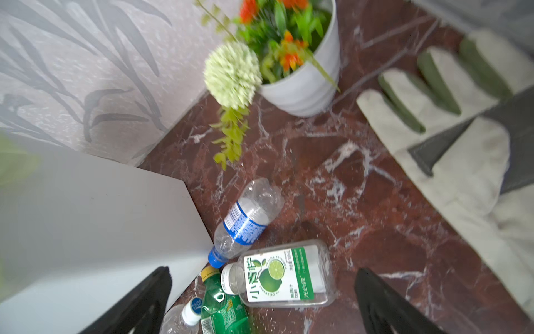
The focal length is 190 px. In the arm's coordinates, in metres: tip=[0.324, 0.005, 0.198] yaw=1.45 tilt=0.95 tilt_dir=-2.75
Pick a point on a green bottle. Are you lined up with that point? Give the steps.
Green bottle: at (223, 314)
Spot straight below the gripper: (338, 250)
Gap right in the image ≈ -0.167 m
Gap up in the image ≈ -0.087 m
Image right, in the arm's axes = (cos(yaw), sin(yaw)) = (cos(1.45), sin(1.45)) = (0.121, 0.993)
Image up, in the arm's axes = (-sin(yaw), cos(yaw)) = (-0.993, 0.121)
Move = gap right * image right + gap up * image up = -0.167 * (0.121, 0.993) + (-0.087) * (-0.993, 0.121) = (0.066, -0.176) m
Goal = tip + move = (0.324, 0.005) + (0.066, -0.176) = (0.390, -0.171) m
Distance to move = sqrt(0.066^2 + (-0.176)^2) = 0.188 m
Lined up (within 0.02 m)? 0.188 >= 0.02, so no
